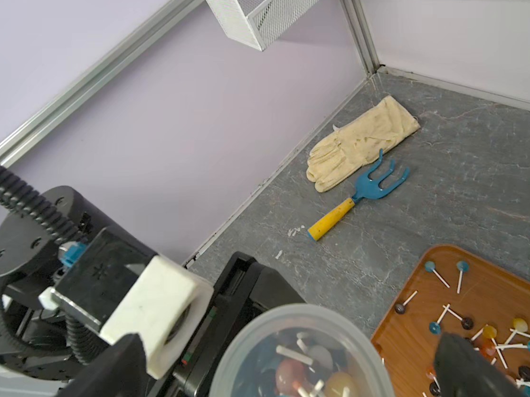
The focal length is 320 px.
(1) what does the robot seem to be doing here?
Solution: it looks like it's moving lollipop-like items between a clear container and a tray.
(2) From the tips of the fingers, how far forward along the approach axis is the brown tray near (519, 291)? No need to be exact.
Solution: about 24 centimetres
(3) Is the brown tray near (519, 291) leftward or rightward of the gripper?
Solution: right
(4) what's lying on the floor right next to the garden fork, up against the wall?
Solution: cream-colored work gloves
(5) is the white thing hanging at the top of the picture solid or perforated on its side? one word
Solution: perforated
